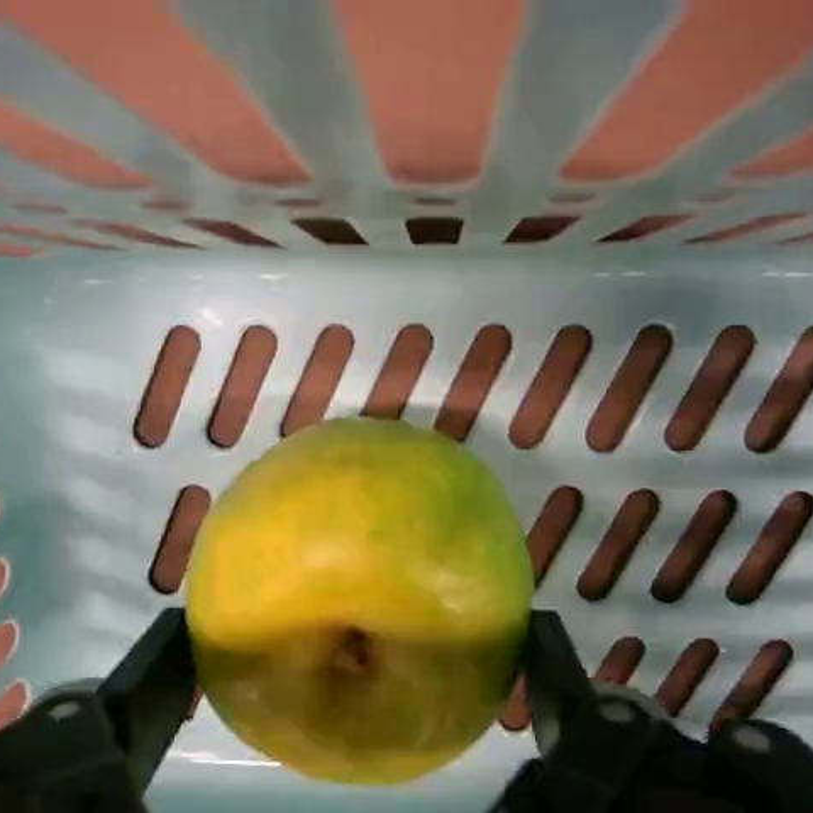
What's the distance to the green apple from the camera position?
A) 5.7 centimetres B) 25.3 centimetres C) 12.0 centimetres
Answer: C) 12.0 centimetres
open gripper how much for the green apple?
A) 34.0 centimetres B) 20.1 centimetres C) 11.9 centimetres D) 7.0 centimetres
Answer: D) 7.0 centimetres
